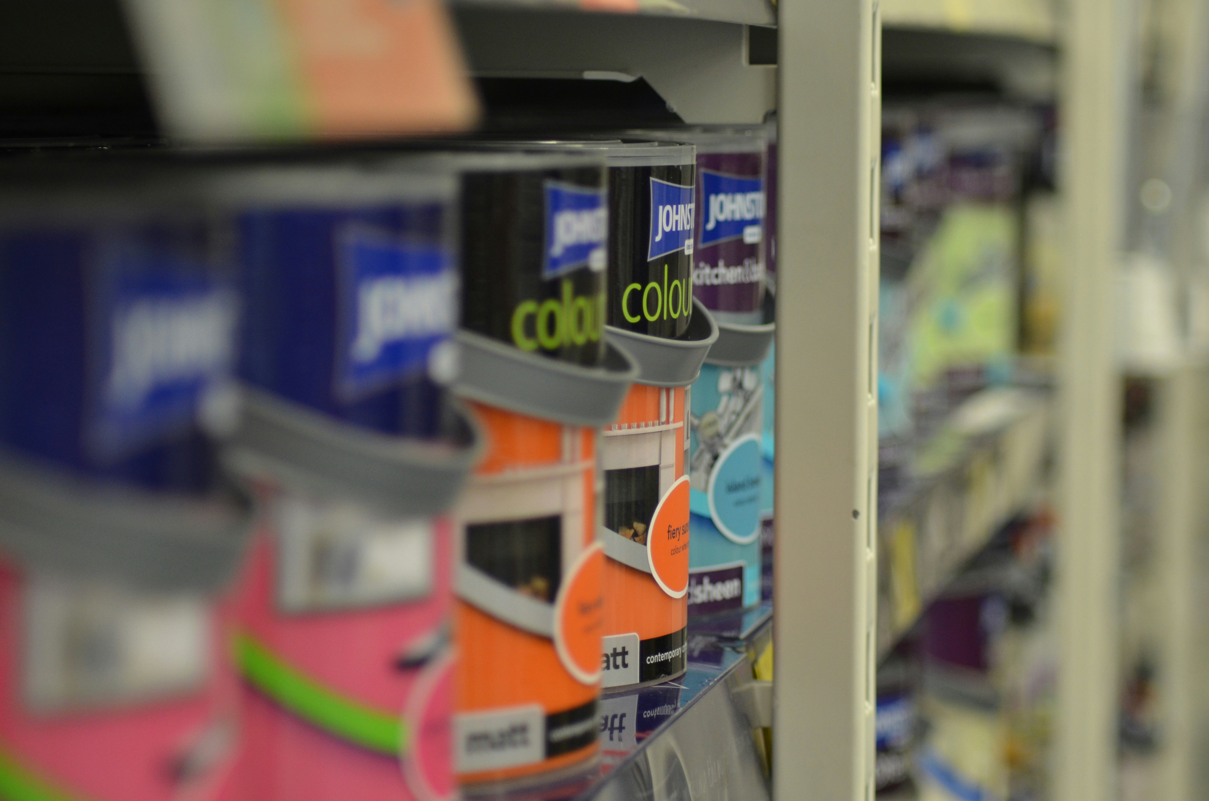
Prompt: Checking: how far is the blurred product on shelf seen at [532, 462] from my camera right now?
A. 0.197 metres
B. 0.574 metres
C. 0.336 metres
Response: B

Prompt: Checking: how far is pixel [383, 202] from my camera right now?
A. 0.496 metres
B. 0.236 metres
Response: A

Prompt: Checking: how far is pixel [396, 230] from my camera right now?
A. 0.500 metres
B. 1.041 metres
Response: A

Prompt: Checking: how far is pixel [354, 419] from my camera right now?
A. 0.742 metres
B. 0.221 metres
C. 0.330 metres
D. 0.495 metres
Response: D

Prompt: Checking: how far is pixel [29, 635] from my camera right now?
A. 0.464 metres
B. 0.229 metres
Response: A

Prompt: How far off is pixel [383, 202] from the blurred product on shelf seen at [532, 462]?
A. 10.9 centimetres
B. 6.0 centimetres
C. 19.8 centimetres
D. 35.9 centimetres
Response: A

